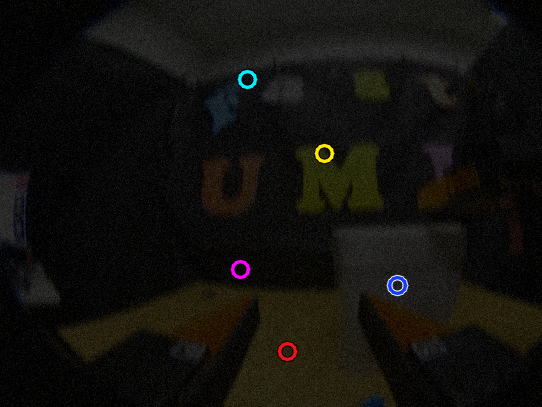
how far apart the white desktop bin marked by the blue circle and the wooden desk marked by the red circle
29.2 centimeters
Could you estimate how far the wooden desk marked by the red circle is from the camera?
32.0 centimeters
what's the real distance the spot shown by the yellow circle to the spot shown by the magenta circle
61.2 centimeters
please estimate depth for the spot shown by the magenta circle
78.0 centimeters
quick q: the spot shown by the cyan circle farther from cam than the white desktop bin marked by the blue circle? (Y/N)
Y
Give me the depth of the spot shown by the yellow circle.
77.8 centimeters
